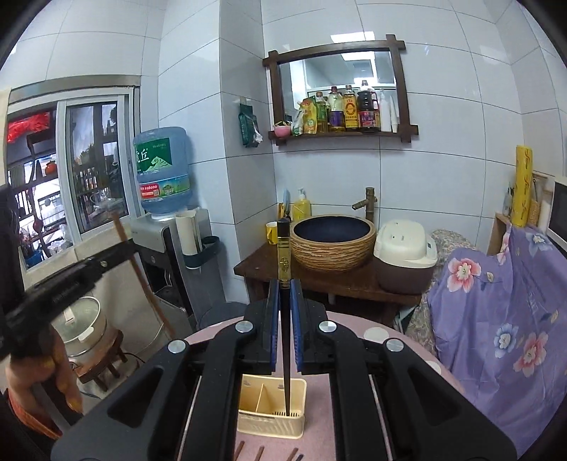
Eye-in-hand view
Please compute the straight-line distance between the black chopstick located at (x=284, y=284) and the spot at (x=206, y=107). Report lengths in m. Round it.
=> 0.97m
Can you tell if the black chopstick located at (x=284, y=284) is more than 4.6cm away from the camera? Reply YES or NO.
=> YES
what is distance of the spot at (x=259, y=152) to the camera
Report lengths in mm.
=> 1089mm
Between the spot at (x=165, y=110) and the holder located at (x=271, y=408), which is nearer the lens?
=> the holder located at (x=271, y=408)
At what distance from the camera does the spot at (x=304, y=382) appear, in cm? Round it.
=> 27cm
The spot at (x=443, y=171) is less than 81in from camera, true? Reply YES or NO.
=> YES
